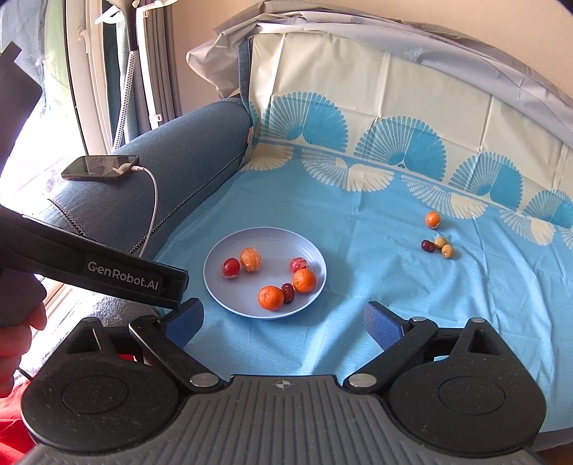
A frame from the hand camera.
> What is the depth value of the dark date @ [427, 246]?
about 490 mm
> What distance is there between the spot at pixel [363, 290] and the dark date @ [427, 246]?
about 191 mm
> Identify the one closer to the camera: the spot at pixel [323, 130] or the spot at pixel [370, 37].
the spot at pixel [370, 37]
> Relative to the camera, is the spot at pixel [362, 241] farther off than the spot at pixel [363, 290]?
yes
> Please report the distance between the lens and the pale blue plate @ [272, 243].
about 491 mm
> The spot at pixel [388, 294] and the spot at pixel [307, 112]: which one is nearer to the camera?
the spot at pixel [388, 294]
